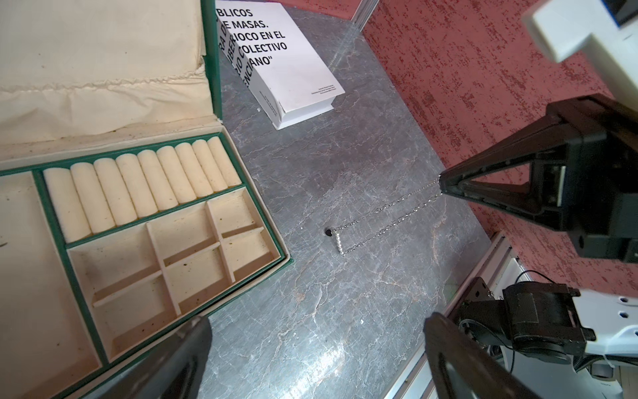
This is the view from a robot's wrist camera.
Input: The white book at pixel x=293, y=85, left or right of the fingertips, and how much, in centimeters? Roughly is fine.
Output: 4 cm to the left, approximately.
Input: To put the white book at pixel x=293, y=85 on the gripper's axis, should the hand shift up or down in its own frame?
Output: Move up.
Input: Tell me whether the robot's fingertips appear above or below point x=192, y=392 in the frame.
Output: In the frame, the robot's fingertips are above point x=192, y=392.
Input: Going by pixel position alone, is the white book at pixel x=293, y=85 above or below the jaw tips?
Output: In the camera image, the white book at pixel x=293, y=85 is above the jaw tips.
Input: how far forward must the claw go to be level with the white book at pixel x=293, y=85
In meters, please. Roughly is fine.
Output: About 0.35 m, forward only.
